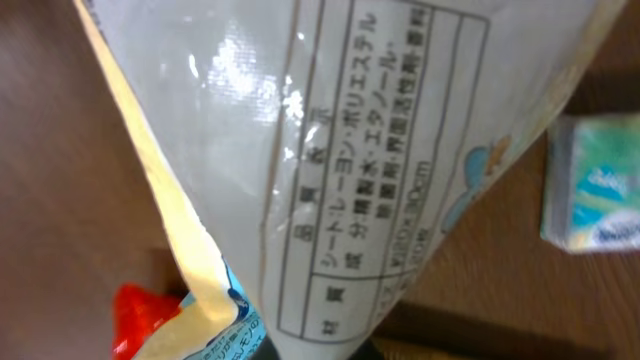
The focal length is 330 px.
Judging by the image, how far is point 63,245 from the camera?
197 millimetres

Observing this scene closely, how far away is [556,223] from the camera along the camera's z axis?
0.638 ft

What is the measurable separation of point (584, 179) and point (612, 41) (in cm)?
8.8

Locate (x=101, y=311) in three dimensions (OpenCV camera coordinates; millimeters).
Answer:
(-142, 84, 207)

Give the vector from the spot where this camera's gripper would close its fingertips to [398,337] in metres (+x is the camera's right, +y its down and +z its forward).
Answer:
(0.053, 0.073, 0.126)

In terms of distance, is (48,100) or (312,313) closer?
(312,313)

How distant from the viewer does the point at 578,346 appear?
0.23 meters

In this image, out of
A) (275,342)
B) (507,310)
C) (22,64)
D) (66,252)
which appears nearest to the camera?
(275,342)

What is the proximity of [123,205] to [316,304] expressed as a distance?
176mm

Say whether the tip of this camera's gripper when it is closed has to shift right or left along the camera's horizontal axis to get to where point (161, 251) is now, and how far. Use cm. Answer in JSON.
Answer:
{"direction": "left", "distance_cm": 9.9}

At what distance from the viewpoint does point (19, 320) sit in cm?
20.3

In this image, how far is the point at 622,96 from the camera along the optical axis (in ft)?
0.64

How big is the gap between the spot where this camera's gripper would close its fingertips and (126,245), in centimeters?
15.9

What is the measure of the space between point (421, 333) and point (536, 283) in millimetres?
84

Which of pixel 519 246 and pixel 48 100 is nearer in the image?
pixel 48 100

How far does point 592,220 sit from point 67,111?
30.2 centimetres

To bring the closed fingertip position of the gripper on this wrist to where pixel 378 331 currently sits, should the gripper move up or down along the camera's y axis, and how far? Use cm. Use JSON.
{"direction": "down", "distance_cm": 6.8}

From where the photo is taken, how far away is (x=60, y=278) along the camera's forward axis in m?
0.20

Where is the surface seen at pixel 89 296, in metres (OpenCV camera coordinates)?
(-0.148, 0.074, 0.205)

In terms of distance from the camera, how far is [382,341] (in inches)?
8.57

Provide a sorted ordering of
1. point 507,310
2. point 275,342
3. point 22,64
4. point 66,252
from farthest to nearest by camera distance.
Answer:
point 507,310 → point 66,252 → point 22,64 → point 275,342

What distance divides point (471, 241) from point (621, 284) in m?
0.11

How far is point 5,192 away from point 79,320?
0.09 metres

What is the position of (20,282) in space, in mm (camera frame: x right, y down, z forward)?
(-188, 63, 200)

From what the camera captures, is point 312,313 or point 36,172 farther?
point 36,172

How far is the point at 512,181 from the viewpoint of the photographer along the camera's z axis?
203mm

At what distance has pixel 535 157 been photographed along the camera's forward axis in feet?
0.66
